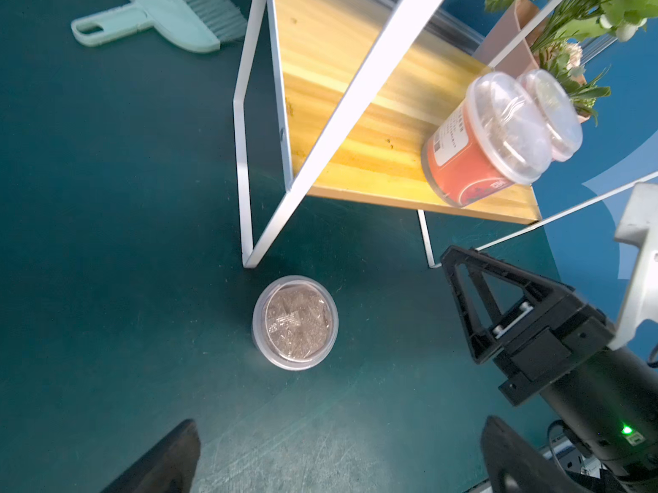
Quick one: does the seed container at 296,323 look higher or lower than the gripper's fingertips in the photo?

In the photo, the seed container at 296,323 appears higher than the gripper's fingertips.

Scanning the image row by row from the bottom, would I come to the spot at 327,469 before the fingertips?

Yes.

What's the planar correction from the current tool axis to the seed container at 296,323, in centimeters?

To center the seed container at 296,323 on the tool axis, the gripper moves 3.9cm to the left and 7.0cm down.

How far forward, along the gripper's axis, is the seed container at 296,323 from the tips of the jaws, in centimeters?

Approx. 13.5cm.

